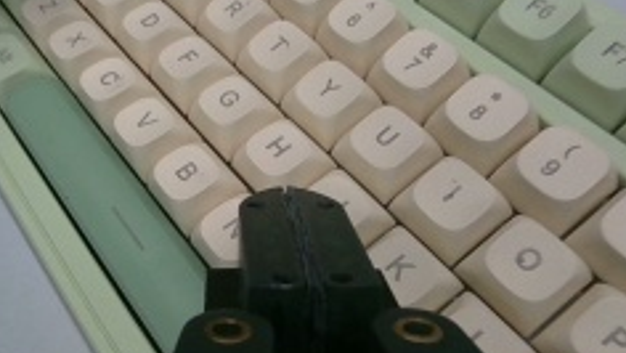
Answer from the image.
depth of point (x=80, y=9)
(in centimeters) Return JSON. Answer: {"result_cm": 16.2}
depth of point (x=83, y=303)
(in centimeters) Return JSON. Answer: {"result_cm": 12.0}
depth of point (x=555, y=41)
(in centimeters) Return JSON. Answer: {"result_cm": 13.2}
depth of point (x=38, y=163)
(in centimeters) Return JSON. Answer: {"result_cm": 13.7}
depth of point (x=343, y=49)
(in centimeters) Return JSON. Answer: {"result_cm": 14.3}
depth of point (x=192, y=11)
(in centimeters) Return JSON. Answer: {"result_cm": 15.9}
